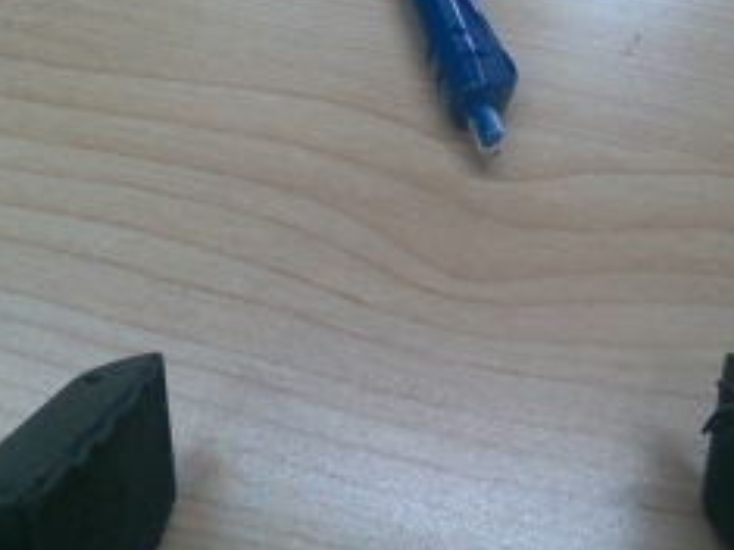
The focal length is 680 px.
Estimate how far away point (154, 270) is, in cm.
12.2
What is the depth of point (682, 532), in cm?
9.9
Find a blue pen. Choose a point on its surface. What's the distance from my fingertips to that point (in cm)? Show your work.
Where the fingertips would meet: at (433, 404), depth ≈ 11.2 cm
Blue pen: at (470, 60), depth ≈ 13.3 cm
Forward = object depth - fingertip depth = 13.3 - 11.2 = 2.1 cm
Right of the fingertips ≈ 0.9 cm
Down from the fingertips ≈ -6.6 cm
Straight-line distance = √(forward² + right² + down²) = √(2.1² + 0.9² + (-6.6)²) = 7.0 cm
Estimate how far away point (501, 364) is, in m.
0.11
